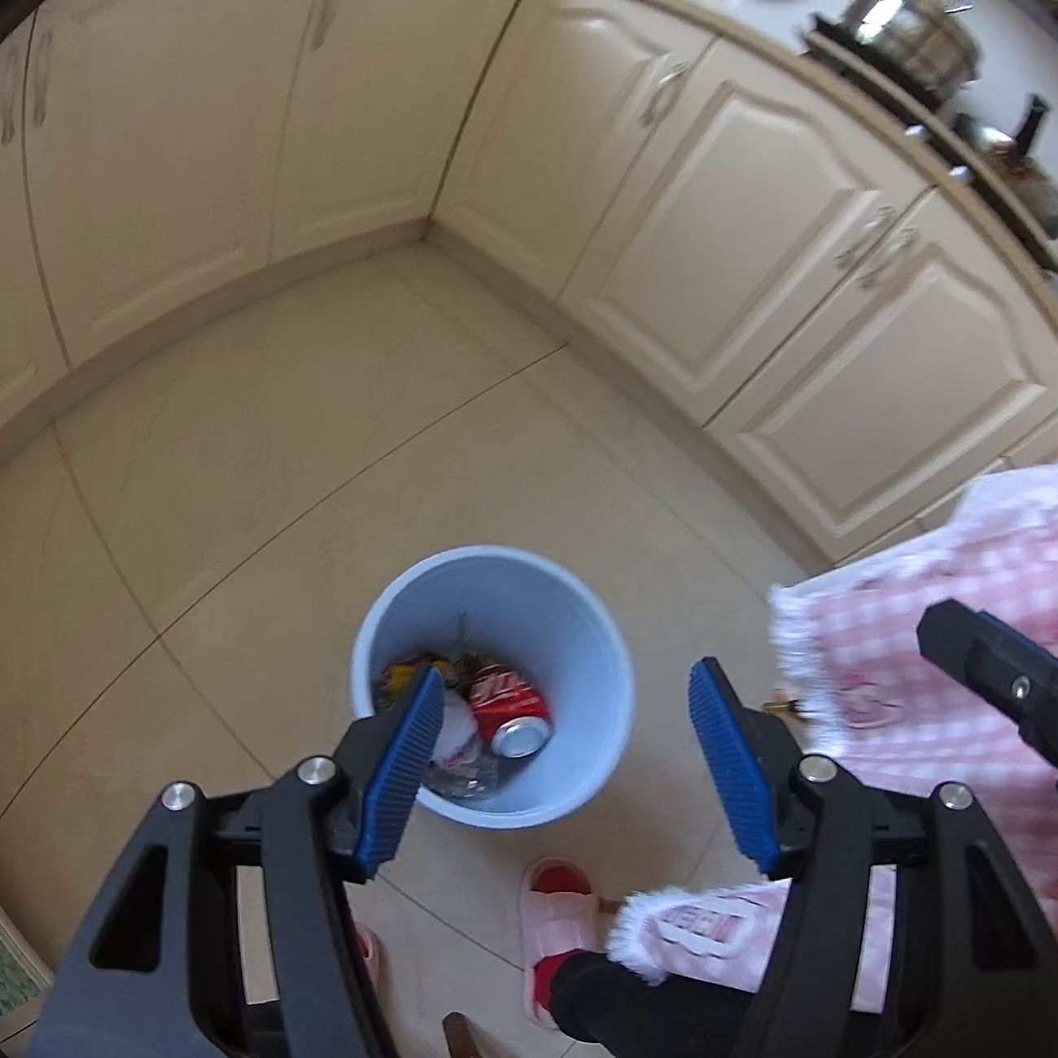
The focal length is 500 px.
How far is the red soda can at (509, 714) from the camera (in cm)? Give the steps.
Real size ~ 11.3 cm
Opposite edges: (474, 676), (540, 748)
Size in the image = sqrt((540 - 474)**2 + (748 - 676)**2) = 98 px
Depth = focal length * real size / size in the image = 500 * 11.3 / 98 = 57.7 cm
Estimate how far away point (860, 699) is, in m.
0.29
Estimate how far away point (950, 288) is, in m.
0.53
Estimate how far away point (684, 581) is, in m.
0.89
